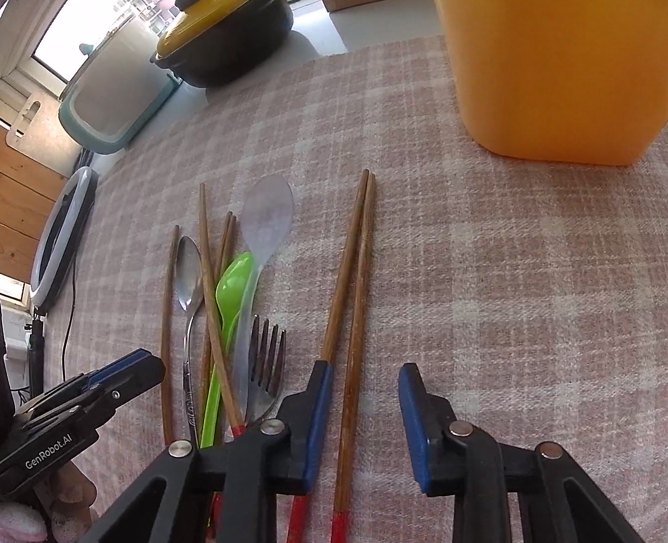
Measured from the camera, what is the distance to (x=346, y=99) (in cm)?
19.6

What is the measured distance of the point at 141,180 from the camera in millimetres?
285

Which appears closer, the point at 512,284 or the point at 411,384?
the point at 411,384

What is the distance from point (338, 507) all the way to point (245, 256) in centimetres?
14.8

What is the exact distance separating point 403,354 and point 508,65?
13.0cm

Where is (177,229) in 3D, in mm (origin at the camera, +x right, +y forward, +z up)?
(-126, 221, 34)

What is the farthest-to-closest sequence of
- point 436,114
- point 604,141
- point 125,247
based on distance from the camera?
1. point 125,247
2. point 436,114
3. point 604,141

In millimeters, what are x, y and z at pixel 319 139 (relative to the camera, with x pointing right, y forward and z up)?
(-11, 191, 88)

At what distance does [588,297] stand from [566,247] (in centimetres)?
2.6

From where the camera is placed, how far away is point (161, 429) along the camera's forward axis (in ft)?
0.573

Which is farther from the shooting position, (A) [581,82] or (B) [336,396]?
(B) [336,396]

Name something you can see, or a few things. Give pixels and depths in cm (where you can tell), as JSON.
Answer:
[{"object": "checked cloth", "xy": [558, 292], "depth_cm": 11.1}, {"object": "orange cup", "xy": [573, 48]}]

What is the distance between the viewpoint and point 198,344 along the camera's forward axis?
180mm

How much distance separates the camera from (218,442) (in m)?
0.149

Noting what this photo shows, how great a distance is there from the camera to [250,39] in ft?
0.775

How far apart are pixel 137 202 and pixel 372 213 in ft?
0.857

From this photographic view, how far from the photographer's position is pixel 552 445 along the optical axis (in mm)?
58

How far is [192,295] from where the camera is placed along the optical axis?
0.191 metres
